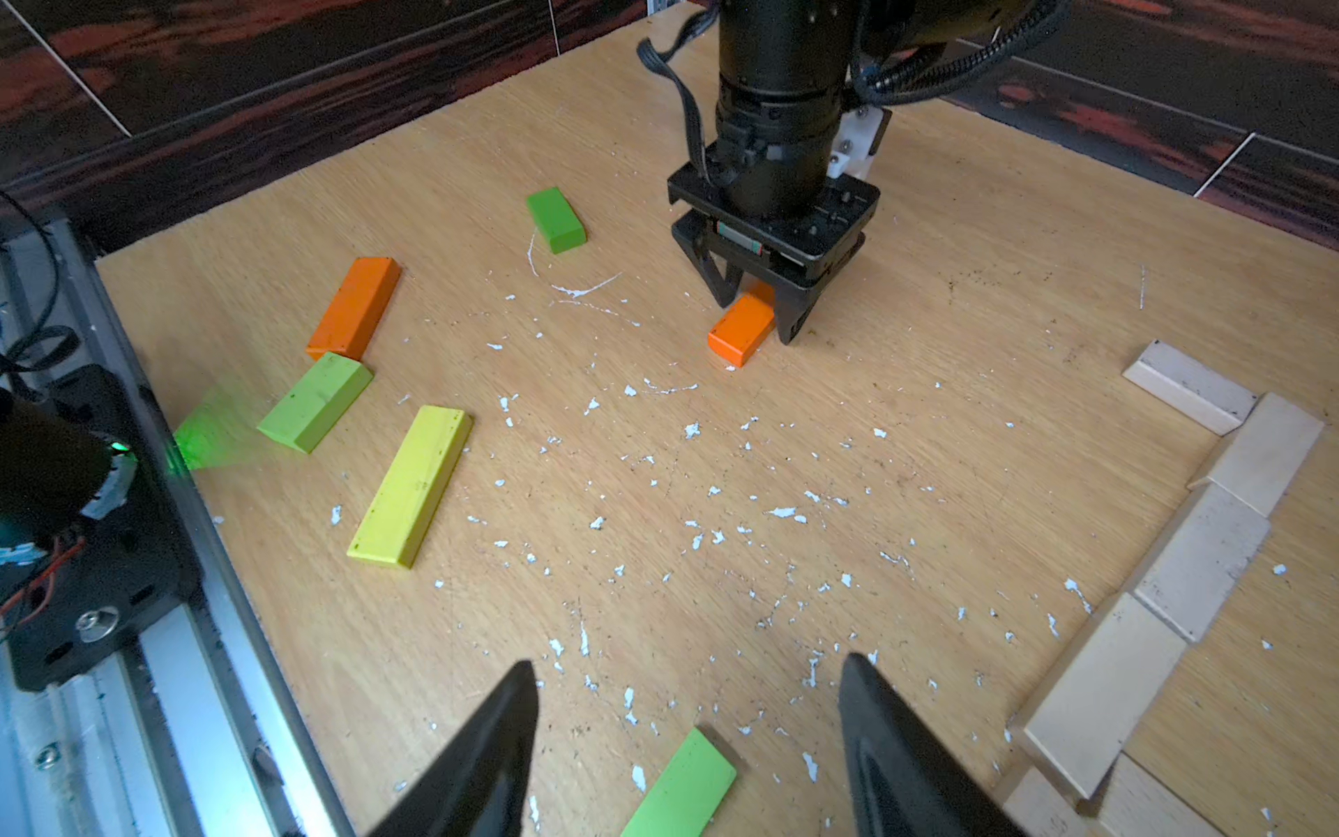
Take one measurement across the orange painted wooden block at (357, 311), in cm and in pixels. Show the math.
True span ≈ 3.5 cm
Endpoints: (332, 299), (378, 321)
Apparent span = √((378 - 332)² + (321 - 299)²) = 51 px
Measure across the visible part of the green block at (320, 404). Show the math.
True span ≈ 3.5 cm
Endpoints: (296, 383), (337, 419)
Apparent span = √((337 - 296)² + (419 - 383)²) = 55 px
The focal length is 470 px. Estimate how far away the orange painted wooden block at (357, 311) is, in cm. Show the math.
Distance from the camera = focal length · true span / apparent span = 470 · 3.5 / 51 = 32.3 cm
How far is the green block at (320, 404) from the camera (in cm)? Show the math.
Distance from the camera = focal length · true span / apparent span = 470 · 3.5 / 55 = 29.9 cm
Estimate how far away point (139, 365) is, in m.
0.328
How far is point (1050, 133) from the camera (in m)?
0.474
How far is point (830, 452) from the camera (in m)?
0.287
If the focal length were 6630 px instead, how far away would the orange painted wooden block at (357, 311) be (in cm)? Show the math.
Distance from the camera = focal length · true span / apparent span = 6630 · 3.5 / 51 = 455.0 cm
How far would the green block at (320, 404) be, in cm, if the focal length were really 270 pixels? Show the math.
Distance from the camera = focal length · true span / apparent span = 270 · 3.5 / 55 = 17.2 cm
